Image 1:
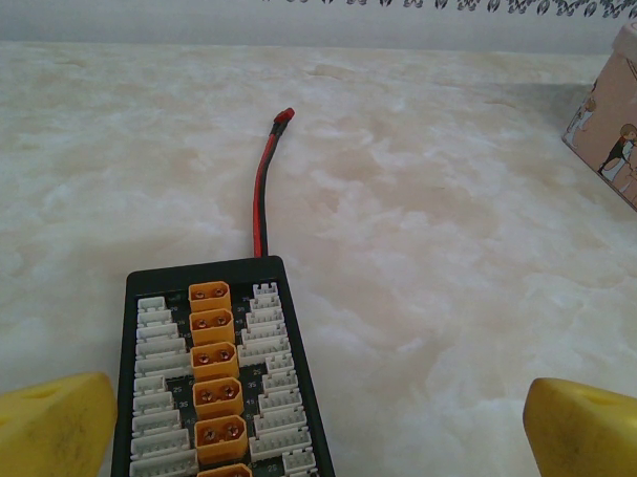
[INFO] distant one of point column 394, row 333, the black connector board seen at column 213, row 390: point column 394, row 333
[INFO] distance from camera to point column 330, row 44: 43.3 cm
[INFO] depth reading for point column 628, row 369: 18.5 cm
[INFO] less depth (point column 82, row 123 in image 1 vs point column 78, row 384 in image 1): point column 78, row 384 in image 1
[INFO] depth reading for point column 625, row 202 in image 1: 27.6 cm
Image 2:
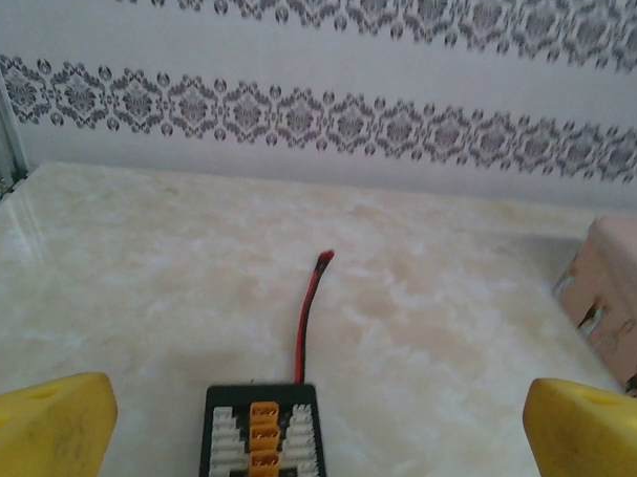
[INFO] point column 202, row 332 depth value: 30.4 cm
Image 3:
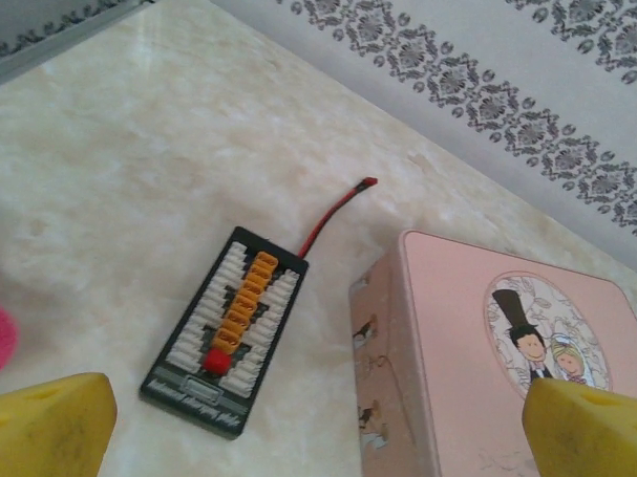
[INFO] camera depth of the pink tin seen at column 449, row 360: 25.5 cm
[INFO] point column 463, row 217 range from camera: 48.6 cm
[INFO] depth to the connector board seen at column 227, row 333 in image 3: 27.2 cm
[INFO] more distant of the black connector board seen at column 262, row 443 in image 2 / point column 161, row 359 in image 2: point column 161, row 359 in image 2
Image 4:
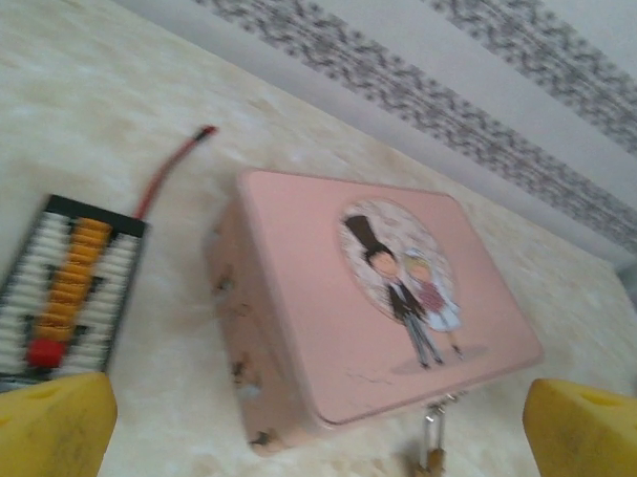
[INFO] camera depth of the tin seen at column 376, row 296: 27.9 cm
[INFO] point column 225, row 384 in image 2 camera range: 27.2 cm
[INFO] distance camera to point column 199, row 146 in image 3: 38.5 cm
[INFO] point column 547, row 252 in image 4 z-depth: 67.7 cm
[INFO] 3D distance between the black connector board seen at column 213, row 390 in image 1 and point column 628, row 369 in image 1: 18.3 cm
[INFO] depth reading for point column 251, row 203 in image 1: 24.2 cm
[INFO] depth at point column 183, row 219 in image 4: 34.0 cm
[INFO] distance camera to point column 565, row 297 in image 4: 61.9 cm
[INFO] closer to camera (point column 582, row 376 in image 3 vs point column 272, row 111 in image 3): point column 582, row 376 in image 3
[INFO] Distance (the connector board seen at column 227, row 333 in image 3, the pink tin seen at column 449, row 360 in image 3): 14.4 cm
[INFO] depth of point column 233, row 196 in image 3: 36.8 cm
